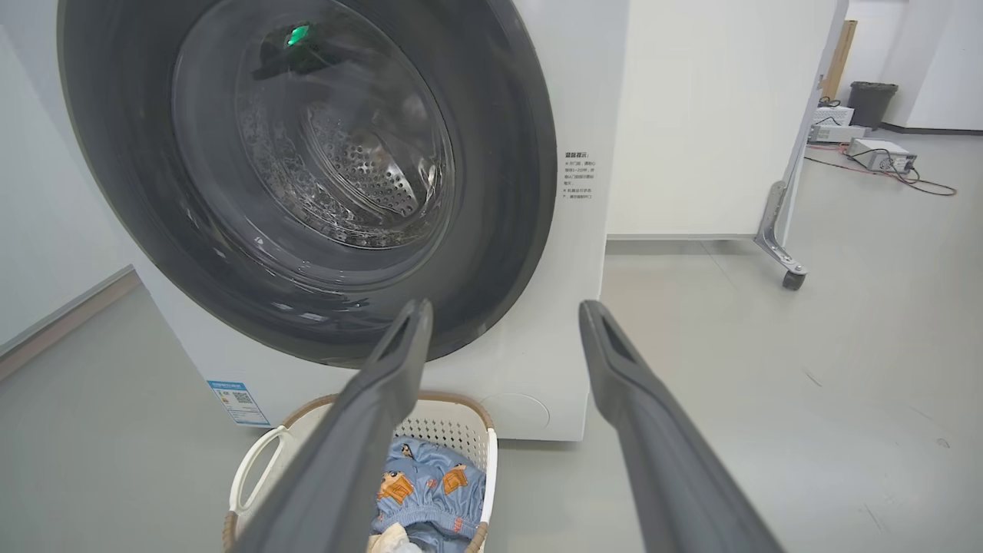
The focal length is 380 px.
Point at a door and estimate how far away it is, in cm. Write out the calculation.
Location: (507, 191)
Opposite edges: (98, 183), (556, 183)
Apparent span = 556 - 98 = 458 px
True span: about 38.9 cm
Distance from the camera = focal length * true span / apparent span = 380 * 38.9 / 458 = 32.3 cm
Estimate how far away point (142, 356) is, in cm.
91.0
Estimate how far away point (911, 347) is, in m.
0.767
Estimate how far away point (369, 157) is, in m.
0.389
